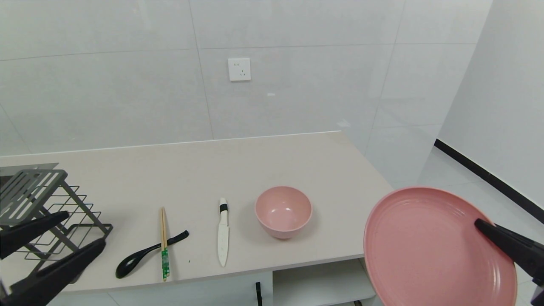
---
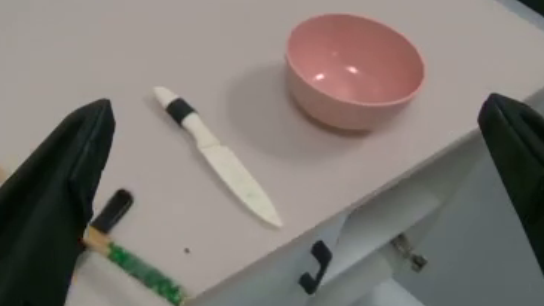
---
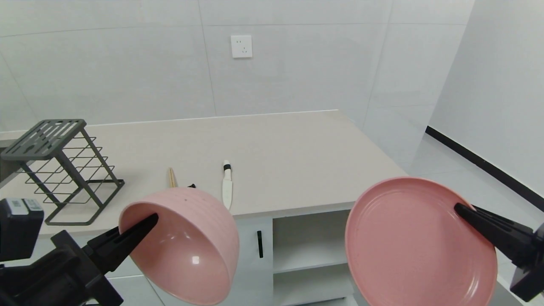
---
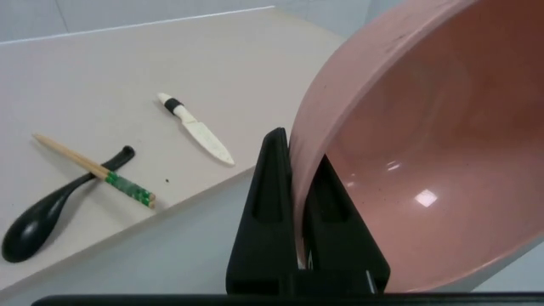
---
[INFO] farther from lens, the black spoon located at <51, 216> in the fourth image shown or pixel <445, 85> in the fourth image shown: black spoon located at <51, 216> in the fourth image shown
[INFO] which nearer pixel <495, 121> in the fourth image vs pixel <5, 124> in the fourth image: pixel <495, 121> in the fourth image
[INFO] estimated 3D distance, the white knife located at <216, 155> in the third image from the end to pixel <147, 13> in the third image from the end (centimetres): 25.7
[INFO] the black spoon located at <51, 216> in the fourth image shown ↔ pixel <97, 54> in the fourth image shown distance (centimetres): 48.7
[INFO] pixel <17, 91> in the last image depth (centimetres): 48.3
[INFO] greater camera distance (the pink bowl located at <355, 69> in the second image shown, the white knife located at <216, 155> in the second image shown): pink bowl
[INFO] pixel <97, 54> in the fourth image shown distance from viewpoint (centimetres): 62.4
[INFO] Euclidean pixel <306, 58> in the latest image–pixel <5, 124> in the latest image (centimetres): 59.9
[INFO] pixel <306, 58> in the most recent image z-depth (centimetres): 69.6
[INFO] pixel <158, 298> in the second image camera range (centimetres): 38.2
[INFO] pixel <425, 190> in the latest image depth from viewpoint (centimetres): 15.6
